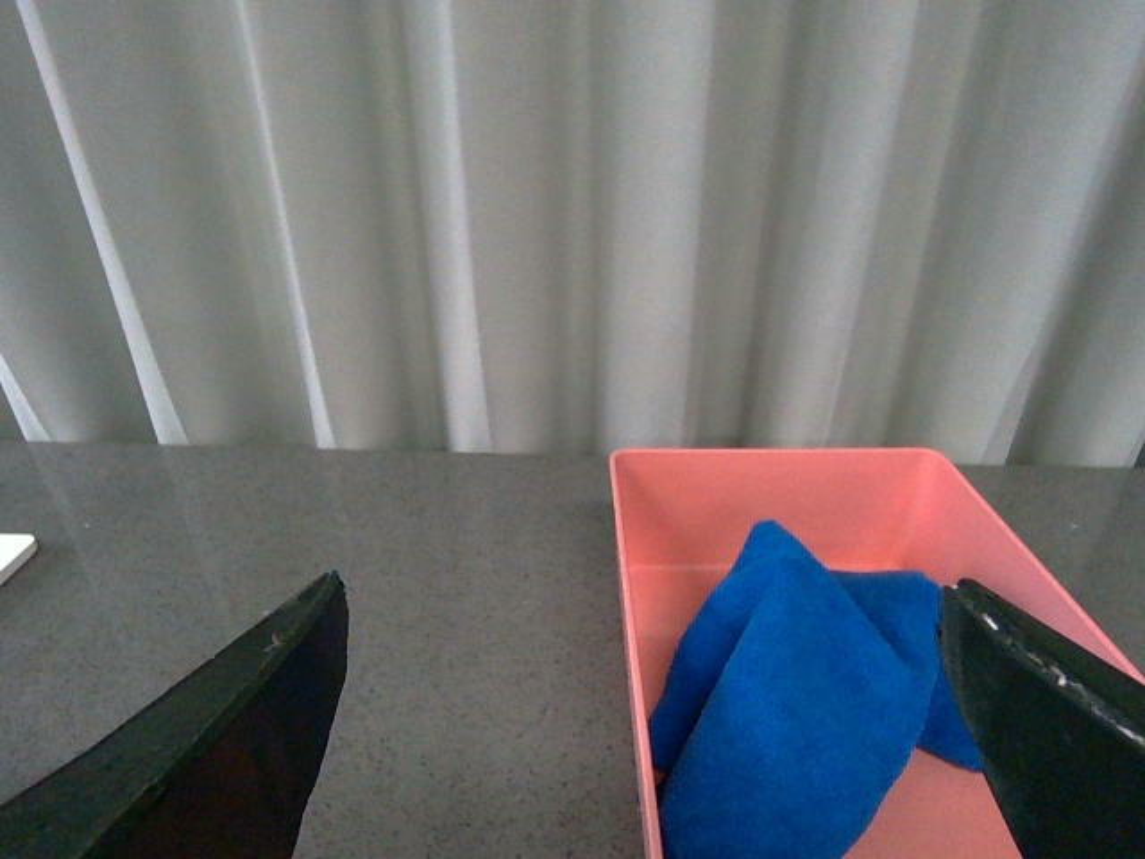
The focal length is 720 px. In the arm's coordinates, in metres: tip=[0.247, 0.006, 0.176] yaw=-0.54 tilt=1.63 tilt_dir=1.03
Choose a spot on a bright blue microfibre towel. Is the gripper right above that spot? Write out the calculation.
Bright blue microfibre towel: at (789, 716)
Where the gripper would land: below the image
Offset right in the image ≈ 0.090 m
Offset up in the image ≈ 0.163 m
Image right, in the arm's axes = (cos(yaw), sin(yaw)) = (cos(-0.54), sin(-0.54)) = (0.858, -0.514)
Image up, in the arm's axes = (-sin(yaw), cos(yaw)) = (0.514, 0.858)
Move = offset right × image right + offset up × image up = 0.090 × (0.858, -0.514) + 0.163 × (0.514, 0.858) = (0.161, 0.094) m
Goal = tip + move = (0.247, 0.006) + (0.161, 0.094) = (0.408, 0.100) m
Distance to move = √(0.161² + 0.094²) = 0.186 m
Lined up (within 0.02 m)? 0.186 ≥ 0.02, so no
